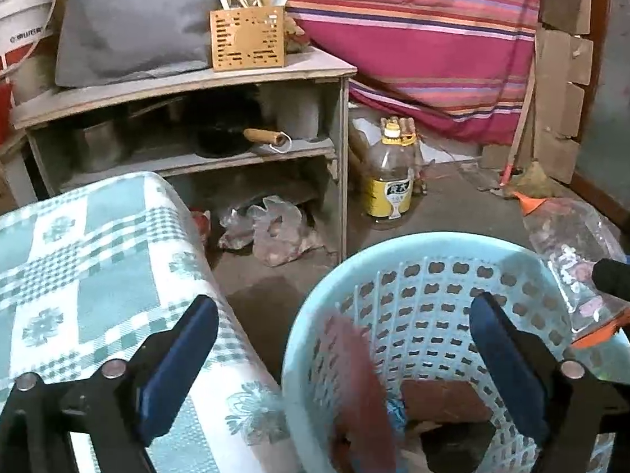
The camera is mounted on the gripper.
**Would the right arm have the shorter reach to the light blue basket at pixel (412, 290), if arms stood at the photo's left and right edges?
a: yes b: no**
a

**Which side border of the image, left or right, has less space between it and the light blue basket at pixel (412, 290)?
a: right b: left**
a

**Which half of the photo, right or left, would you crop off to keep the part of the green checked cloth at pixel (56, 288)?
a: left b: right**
b

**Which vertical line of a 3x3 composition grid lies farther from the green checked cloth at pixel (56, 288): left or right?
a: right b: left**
a

